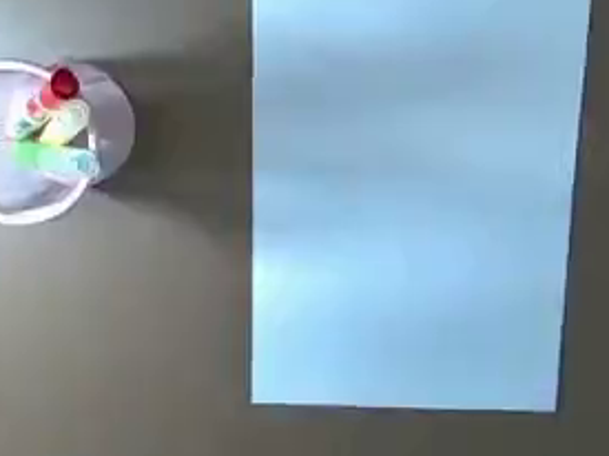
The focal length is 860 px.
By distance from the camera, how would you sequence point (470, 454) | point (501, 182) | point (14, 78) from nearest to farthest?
point (14, 78) → point (501, 182) → point (470, 454)

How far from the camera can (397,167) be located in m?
0.56

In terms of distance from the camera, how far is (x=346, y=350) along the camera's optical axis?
0.59 m

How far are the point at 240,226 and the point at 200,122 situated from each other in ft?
0.24

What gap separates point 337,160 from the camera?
1.835 ft

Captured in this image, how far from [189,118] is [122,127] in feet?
0.15

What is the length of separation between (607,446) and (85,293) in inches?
14.92

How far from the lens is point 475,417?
594 millimetres

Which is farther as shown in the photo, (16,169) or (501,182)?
(501,182)

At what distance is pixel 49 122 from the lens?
47.2 cm

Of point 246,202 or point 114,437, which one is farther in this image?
point 114,437

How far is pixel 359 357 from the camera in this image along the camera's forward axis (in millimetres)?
589

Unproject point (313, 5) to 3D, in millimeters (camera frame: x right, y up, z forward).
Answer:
(6, 140, 539)

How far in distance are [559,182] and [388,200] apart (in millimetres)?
113

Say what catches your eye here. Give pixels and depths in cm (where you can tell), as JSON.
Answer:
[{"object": "white paper sheet", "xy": [417, 187], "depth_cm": 56.0}, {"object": "clear pen cup", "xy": [32, 142]}]

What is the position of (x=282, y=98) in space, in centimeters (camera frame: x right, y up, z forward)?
(-1.3, 8.3, 55.3)

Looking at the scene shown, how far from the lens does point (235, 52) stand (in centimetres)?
54.8

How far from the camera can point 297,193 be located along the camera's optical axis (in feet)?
1.86
